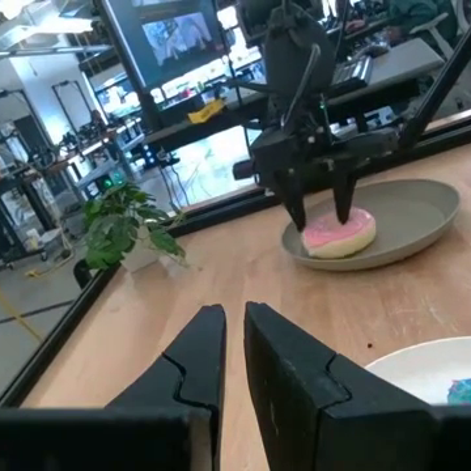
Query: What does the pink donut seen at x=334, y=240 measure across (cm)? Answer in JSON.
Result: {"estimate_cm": 7.7}
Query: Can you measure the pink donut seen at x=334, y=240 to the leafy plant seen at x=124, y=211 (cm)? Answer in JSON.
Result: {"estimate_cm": 33.7}
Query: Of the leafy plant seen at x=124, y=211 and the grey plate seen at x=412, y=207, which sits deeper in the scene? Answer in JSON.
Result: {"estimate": "leafy plant"}
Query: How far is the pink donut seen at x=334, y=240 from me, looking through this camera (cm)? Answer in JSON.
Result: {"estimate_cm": 45.7}
